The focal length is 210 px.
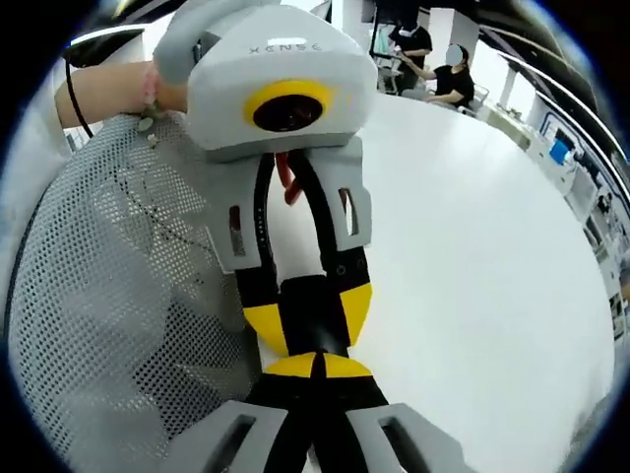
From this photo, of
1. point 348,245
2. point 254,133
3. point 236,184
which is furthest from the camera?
point 348,245

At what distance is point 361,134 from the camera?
1.060ft

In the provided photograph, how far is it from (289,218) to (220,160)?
0.404 ft

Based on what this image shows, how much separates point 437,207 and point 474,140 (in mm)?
443

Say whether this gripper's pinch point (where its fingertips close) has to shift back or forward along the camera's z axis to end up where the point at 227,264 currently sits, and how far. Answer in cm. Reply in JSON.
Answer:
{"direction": "back", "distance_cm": 2.1}

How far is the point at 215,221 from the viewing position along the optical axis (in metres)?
0.100

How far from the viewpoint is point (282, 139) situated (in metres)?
0.082

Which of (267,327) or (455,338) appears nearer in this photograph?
(267,327)

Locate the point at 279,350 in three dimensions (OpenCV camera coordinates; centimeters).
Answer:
(-2.4, 6.3, 12.4)

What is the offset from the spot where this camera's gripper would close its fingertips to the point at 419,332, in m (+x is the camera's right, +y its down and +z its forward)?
(0.075, 0.010, 0.021)

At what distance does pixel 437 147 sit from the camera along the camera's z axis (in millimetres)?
327

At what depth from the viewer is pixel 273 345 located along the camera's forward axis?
0.122 meters

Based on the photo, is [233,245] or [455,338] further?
[455,338]

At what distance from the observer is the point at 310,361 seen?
9.5cm

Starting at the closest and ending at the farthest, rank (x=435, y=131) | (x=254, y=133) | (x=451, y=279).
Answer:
(x=254, y=133) < (x=451, y=279) < (x=435, y=131)

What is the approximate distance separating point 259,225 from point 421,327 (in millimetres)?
148

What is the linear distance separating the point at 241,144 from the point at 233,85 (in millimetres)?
40

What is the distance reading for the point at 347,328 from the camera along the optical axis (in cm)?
13.0

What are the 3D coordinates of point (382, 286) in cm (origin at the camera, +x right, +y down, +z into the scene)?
(5.7, 2.8, 17.2)

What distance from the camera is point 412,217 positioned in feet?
0.710

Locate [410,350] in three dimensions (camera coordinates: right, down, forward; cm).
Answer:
(7.6, 7.7, 14.1)

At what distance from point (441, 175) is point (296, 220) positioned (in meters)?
0.243

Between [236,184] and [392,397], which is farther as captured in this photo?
[392,397]

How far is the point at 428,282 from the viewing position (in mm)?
173

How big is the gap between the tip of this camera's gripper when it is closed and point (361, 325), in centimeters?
2.1

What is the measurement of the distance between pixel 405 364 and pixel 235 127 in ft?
0.592

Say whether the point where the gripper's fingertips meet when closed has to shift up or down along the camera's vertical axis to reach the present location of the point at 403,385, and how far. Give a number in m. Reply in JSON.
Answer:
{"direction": "down", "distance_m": 0.046}
